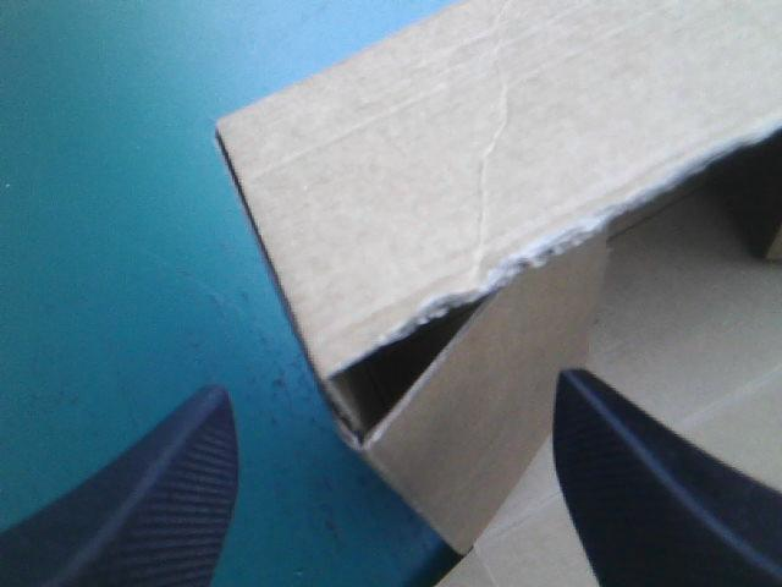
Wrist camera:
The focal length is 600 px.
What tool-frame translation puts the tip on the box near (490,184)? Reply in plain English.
0.9 in to the right, 1.6 in up and 1.2 in forward, gripper frame.
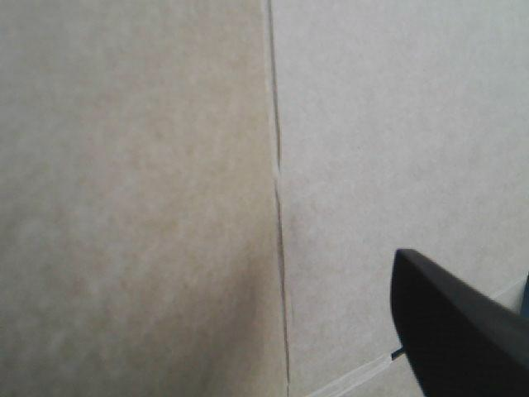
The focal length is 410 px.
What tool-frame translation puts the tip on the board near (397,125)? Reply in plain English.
2.1 in to the right, 1.3 in up and 2.4 in forward, gripper frame.
